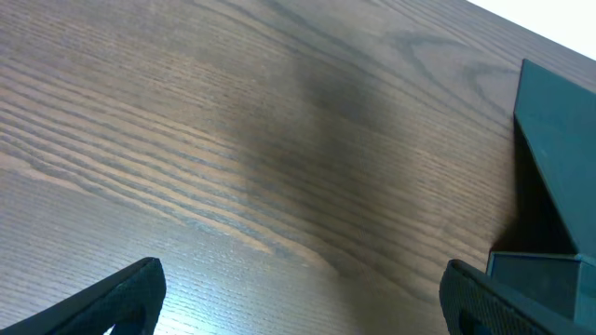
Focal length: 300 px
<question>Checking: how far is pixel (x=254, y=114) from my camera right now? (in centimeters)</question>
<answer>27.7</answer>
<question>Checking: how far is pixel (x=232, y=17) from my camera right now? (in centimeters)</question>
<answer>29.3</answer>
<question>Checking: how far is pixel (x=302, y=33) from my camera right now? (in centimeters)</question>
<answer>30.5</answer>
